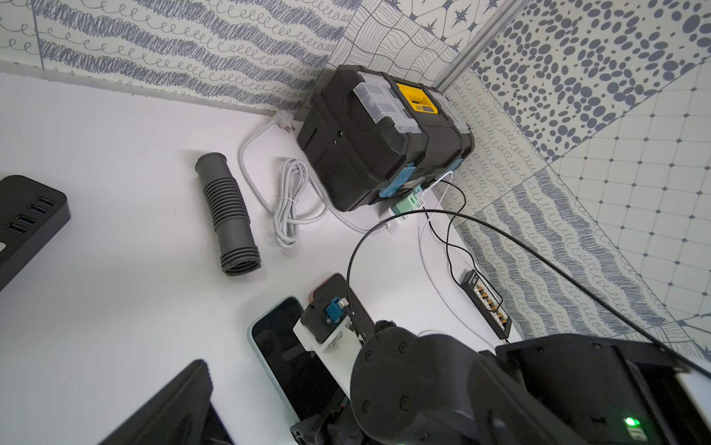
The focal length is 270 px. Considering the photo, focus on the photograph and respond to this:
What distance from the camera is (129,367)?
0.249 m

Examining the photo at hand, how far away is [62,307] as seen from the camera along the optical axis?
24.1 cm

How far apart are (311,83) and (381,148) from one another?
26.9 cm

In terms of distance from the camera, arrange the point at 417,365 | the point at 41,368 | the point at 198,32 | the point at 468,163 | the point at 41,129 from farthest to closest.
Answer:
the point at 468,163
the point at 198,32
the point at 41,129
the point at 41,368
the point at 417,365

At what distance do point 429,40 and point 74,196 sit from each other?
722 millimetres

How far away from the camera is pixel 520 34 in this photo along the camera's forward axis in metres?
0.694

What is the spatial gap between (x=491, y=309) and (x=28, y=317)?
752mm

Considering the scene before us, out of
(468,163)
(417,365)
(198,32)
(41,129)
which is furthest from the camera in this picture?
(468,163)

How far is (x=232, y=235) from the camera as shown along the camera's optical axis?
337 mm

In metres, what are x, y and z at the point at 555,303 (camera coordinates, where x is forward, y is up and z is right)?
(0.689, -0.180, 0.476)

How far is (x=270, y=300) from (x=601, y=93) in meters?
0.756

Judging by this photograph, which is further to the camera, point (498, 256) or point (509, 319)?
point (498, 256)

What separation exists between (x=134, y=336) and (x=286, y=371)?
162mm

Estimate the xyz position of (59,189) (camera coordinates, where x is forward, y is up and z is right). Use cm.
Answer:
(28.2, 3.4, -32.6)

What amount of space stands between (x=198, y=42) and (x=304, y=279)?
38.6 cm

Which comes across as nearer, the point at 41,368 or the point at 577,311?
the point at 41,368

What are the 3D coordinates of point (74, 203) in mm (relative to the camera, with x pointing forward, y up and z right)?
(285, 20, -311)

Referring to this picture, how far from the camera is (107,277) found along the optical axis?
27.2 centimetres

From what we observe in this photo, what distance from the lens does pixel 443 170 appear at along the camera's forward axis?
656 millimetres

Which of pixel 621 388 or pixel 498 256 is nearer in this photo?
pixel 621 388

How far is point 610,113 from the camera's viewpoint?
594 millimetres

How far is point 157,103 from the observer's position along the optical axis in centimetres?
41.4

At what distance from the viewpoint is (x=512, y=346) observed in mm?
207
